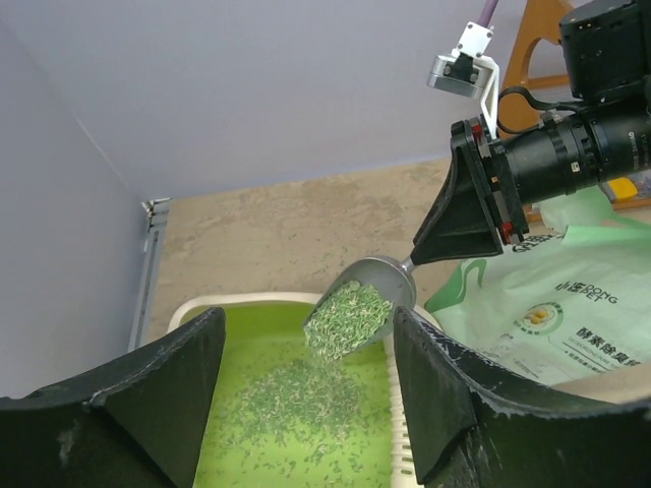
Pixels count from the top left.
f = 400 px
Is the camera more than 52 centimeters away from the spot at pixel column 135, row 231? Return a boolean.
true

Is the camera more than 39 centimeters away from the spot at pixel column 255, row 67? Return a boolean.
true

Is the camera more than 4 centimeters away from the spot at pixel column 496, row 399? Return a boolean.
true

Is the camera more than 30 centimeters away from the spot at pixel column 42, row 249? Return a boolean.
true

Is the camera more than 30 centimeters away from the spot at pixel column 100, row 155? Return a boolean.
true

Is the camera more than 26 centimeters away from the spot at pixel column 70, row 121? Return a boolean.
true

